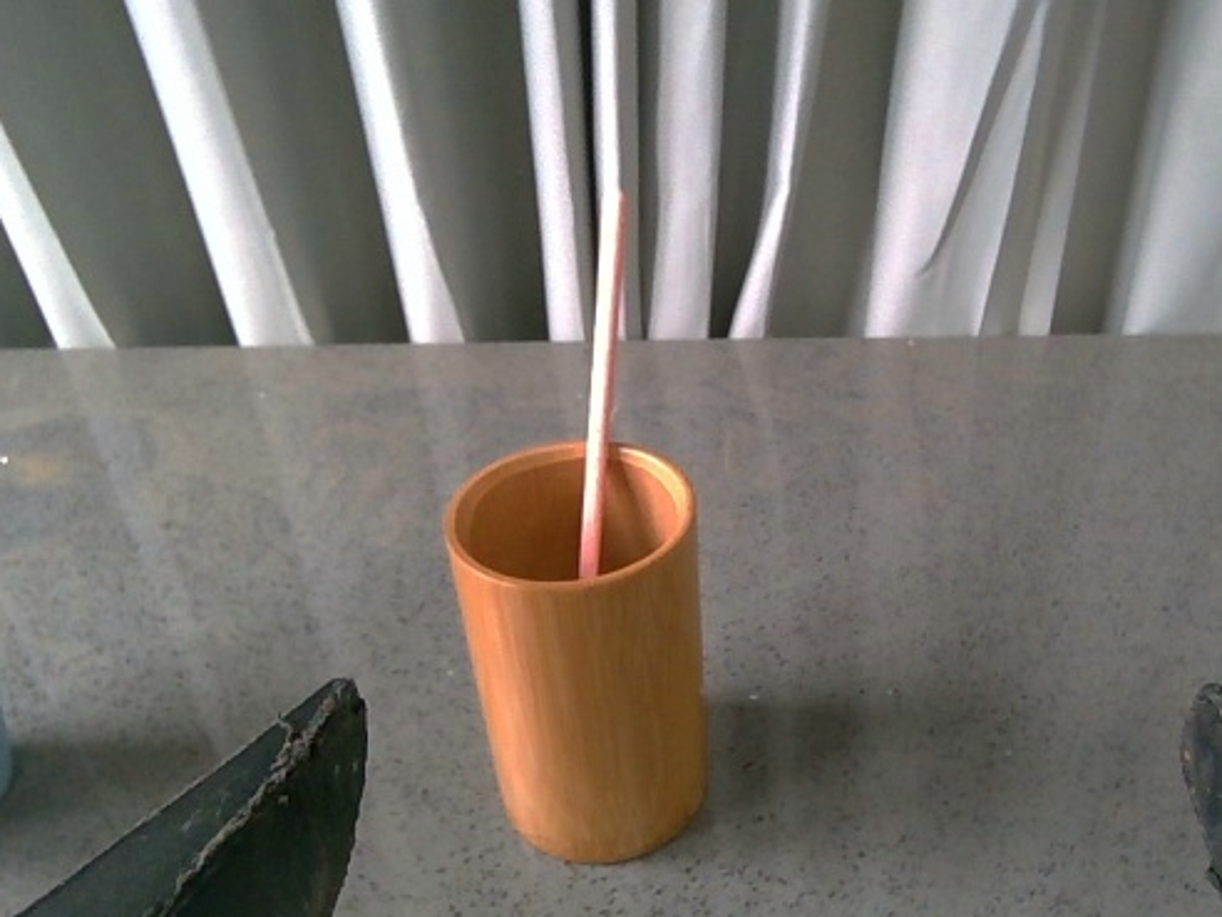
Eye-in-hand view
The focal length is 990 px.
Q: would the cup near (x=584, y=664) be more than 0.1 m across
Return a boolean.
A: false
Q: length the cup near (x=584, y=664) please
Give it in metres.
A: 0.148 m.
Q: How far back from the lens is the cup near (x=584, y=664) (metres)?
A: The depth is 0.301 m.
